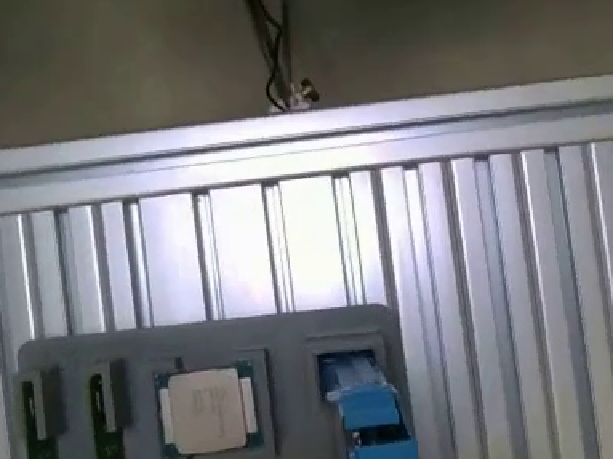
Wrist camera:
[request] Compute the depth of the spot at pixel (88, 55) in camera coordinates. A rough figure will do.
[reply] ~1.26 m
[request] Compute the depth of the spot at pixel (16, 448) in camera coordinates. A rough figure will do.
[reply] ~0.32 m
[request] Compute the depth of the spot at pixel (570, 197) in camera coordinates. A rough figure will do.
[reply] ~0.35 m
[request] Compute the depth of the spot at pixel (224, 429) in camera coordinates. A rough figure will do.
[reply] ~0.32 m
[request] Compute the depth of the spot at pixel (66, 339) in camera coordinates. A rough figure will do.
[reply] ~0.35 m
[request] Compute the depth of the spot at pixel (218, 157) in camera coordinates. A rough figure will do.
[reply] ~0.36 m
